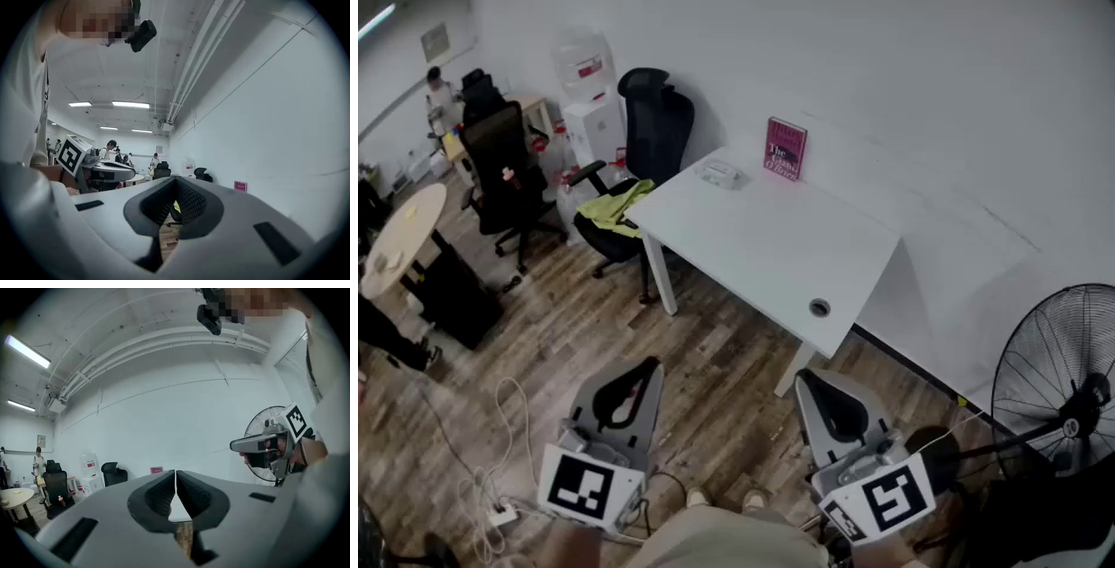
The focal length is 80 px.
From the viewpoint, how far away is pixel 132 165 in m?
5.391

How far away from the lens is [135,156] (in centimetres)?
560.3

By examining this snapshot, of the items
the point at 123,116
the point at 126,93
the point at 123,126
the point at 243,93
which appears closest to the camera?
the point at 243,93

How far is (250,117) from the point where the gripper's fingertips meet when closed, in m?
1.032

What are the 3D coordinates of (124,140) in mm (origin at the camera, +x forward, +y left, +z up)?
(5606, 3824, -164)

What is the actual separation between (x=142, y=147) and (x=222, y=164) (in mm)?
5726

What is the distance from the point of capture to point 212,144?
1.377 m

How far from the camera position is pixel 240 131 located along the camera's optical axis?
817 millimetres

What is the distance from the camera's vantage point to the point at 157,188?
0.080 meters

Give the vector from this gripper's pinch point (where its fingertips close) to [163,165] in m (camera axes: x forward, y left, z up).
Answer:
(2.268, 0.344, -0.779)

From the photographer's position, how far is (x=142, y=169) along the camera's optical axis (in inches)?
218.08

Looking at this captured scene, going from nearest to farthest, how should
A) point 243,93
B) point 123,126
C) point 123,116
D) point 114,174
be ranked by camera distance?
point 114,174 → point 243,93 → point 123,116 → point 123,126

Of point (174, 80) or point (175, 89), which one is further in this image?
point (174, 80)

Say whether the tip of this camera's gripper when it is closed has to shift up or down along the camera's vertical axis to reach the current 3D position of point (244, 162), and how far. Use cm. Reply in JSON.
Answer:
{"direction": "down", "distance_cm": 21.4}

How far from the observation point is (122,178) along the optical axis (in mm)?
163

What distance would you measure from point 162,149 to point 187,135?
13.031 ft

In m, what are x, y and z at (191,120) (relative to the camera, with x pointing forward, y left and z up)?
(2.371, -0.457, 0.515)

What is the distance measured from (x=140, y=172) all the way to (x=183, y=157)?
4218 mm

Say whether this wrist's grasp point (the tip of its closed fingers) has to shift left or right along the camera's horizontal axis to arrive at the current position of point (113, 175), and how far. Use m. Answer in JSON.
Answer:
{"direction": "left", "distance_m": 0.129}

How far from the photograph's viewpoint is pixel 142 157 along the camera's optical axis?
5.718m

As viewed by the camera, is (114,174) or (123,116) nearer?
(114,174)

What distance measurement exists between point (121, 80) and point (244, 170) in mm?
3821

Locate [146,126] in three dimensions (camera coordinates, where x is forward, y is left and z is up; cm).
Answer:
(538.4, 198.2, 81.6)

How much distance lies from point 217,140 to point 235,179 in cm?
64.4

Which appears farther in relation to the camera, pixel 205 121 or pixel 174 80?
pixel 174 80

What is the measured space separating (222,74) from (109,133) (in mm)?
7274

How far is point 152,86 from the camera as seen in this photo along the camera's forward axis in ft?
8.510
